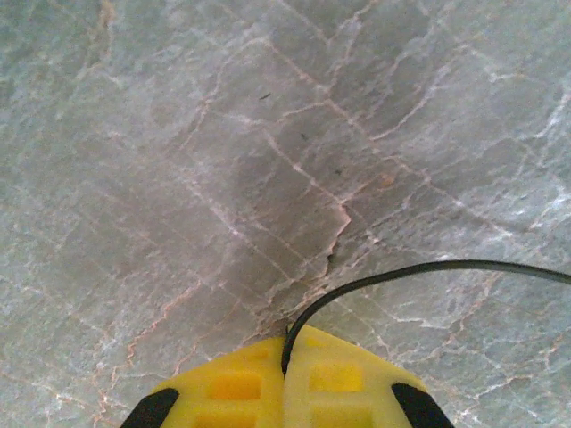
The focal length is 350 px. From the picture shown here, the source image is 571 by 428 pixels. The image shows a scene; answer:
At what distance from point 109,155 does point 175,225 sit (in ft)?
0.071

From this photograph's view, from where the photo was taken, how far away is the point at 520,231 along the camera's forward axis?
0.240ft

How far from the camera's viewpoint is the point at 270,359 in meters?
0.072

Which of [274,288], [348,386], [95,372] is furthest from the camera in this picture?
[95,372]

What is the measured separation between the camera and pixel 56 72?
7.4 centimetres

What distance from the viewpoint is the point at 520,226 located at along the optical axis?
0.073 meters

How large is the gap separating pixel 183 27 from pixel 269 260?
5.3 centimetres

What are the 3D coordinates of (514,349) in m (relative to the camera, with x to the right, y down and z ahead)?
(0.057, 0.033, 0.085)

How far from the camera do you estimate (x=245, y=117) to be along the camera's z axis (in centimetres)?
7.2

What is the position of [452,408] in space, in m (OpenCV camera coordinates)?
(0.047, 0.053, 0.095)

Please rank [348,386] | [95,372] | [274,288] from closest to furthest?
1. [348,386]
2. [274,288]
3. [95,372]

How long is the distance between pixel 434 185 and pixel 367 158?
0.59 inches

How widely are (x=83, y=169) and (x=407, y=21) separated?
7.6 centimetres

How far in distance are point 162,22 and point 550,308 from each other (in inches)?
4.05

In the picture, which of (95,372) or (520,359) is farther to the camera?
(95,372)

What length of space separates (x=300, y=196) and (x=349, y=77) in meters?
0.026

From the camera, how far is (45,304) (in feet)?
0.335

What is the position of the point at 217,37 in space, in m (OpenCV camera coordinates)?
(-0.012, -0.034, 0.067)

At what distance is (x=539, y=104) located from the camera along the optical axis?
2.49 inches

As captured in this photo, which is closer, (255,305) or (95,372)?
(255,305)

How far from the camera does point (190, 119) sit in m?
0.074

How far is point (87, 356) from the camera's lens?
0.108 meters

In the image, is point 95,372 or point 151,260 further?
point 95,372
